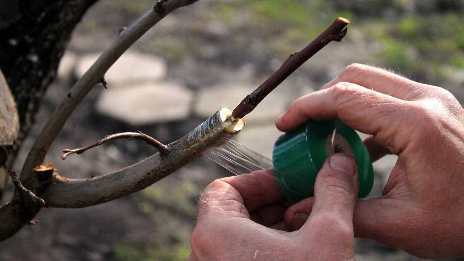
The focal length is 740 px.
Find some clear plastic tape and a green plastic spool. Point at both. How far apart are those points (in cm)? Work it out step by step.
Clear plastic tape: pixel (239, 158), depth ~ 53.4 cm
Green plastic spool: pixel (313, 155), depth ~ 51.2 cm
Gap in the image plane ~ 5.1 cm
Depth gap = 53.4 - 51.2 = 2.2 cm
Total distance = sqrt(gap in the image plane**2 + depth gap**2) = sqrt(5.1**2 + 2.2**2) = 5.6 cm
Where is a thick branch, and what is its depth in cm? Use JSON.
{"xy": [144, 168], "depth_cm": 48.4}
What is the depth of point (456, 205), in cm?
49.0
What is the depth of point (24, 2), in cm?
57.4
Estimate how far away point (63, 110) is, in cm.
51.4
